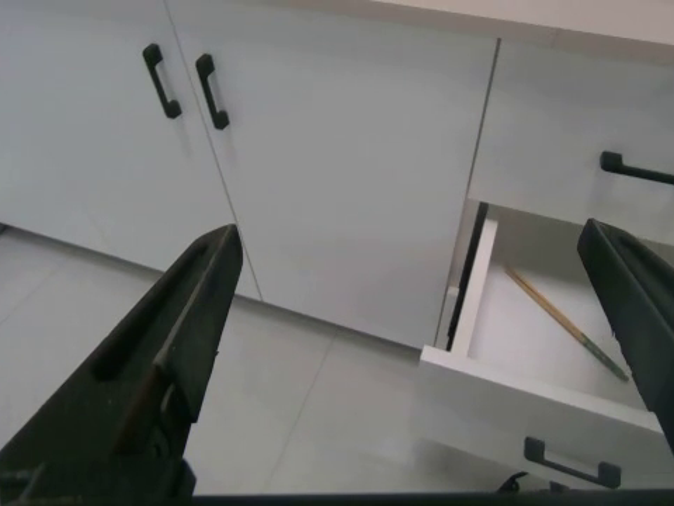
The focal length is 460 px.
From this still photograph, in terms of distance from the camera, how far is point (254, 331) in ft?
3.679

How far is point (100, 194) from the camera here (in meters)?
0.948

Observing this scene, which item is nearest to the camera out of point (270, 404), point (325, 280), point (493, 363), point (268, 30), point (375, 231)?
point (268, 30)

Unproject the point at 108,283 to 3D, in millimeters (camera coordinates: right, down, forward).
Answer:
(-576, 76, 1227)

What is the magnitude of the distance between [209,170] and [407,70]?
0.390 metres

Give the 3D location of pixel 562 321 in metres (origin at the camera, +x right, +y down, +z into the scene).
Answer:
(0.347, 0.104, 0.683)

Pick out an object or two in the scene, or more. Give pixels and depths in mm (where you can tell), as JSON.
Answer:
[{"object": "open drawer", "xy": [535, 380]}, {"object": "white cabinet doors", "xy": [325, 155], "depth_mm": 657}]

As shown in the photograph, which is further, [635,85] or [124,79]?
[124,79]

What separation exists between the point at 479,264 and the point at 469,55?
0.838ft

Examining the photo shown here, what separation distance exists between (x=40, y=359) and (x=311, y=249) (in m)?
0.734

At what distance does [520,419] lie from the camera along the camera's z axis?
491 mm

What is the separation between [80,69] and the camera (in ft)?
2.329

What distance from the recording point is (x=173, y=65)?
25.06 inches

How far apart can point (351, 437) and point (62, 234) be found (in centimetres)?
81.5

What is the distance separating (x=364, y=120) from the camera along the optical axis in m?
0.589

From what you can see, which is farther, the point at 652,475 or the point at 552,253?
the point at 552,253

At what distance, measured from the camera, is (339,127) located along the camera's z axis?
612mm

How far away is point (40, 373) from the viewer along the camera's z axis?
3.587ft
